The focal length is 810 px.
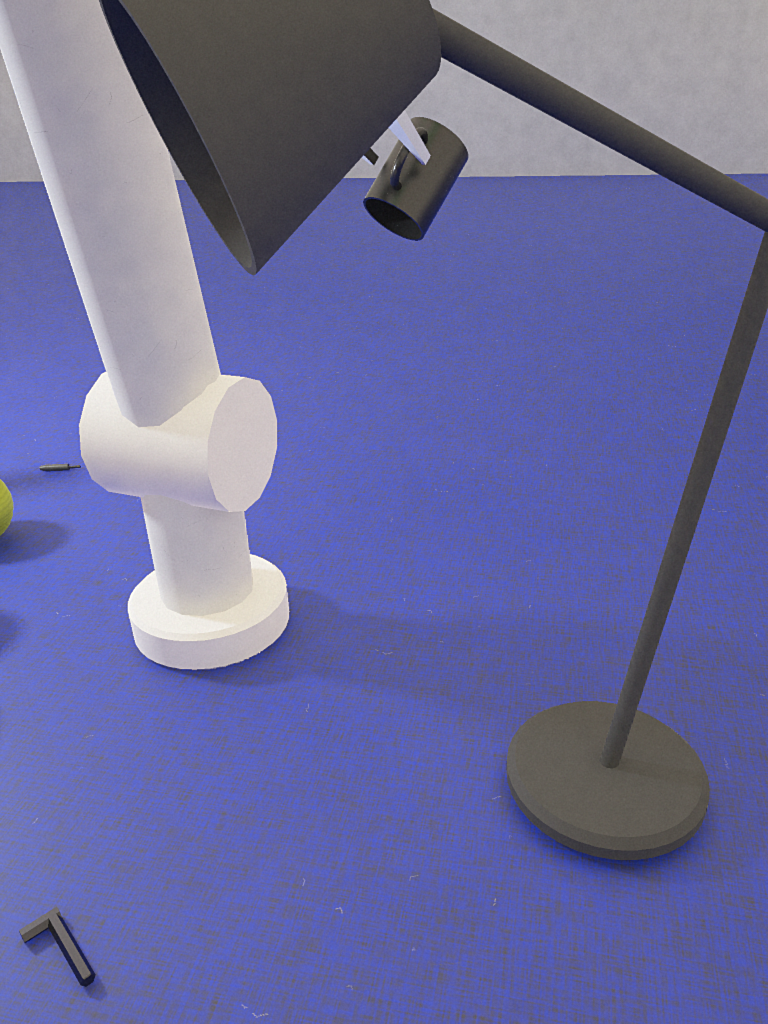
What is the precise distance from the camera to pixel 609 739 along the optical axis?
19.60 inches

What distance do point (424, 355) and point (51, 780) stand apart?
0.94 m

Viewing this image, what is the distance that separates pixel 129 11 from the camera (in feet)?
0.72

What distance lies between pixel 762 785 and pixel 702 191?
364 millimetres

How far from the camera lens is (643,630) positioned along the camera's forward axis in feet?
1.53

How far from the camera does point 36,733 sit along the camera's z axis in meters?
0.57

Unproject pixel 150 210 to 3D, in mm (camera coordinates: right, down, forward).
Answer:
(-138, -178, 477)

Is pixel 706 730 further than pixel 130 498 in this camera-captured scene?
No

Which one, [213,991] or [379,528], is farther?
[379,528]

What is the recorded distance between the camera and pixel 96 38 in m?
0.42

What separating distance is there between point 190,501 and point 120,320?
0.14 m

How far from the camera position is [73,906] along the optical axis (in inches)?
17.75

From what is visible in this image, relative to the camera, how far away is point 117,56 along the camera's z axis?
0.43 metres

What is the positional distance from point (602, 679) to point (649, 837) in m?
0.16

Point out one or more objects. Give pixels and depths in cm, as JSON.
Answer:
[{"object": "mug", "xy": [416, 181], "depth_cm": 90.2}]

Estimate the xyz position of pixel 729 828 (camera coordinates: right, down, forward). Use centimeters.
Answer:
(20.6, 18.9, 48.2)

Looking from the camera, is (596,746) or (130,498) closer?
(596,746)

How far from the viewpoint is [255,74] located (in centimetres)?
23.2
